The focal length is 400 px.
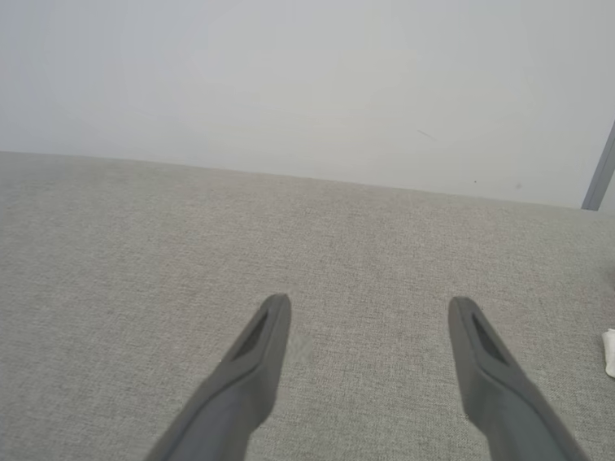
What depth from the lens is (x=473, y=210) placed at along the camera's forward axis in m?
0.376

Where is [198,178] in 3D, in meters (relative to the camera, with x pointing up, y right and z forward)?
(0.054, -0.113, 0.446)

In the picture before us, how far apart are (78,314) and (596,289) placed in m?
0.353

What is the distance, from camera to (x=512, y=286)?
10.68 inches

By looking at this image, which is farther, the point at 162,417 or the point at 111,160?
the point at 111,160

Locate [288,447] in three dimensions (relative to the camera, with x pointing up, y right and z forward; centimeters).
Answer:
(-10.1, -0.9, 18.8)

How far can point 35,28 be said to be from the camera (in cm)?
64.6

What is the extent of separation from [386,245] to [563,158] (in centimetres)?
39.0

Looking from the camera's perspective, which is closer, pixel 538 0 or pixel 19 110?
pixel 538 0

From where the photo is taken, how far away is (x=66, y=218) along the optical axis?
374 millimetres

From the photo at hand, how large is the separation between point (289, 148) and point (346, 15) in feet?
0.668

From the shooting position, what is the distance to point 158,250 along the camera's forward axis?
321 millimetres

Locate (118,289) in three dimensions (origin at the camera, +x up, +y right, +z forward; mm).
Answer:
(-39, -124, 284)

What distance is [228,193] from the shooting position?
0.405m

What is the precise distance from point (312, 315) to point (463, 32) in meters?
0.438

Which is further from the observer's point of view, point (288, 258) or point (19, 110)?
point (19, 110)

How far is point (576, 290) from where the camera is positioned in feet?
0.883

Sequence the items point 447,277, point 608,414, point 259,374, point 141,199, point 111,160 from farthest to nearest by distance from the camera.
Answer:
point 111,160 > point 141,199 > point 447,277 > point 608,414 > point 259,374

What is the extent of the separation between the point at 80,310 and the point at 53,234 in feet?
0.370

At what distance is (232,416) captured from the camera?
76mm

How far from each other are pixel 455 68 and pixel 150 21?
428 millimetres

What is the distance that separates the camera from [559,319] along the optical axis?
0.244 m

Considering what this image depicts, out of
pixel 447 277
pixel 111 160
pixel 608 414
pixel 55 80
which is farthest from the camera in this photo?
pixel 55 80
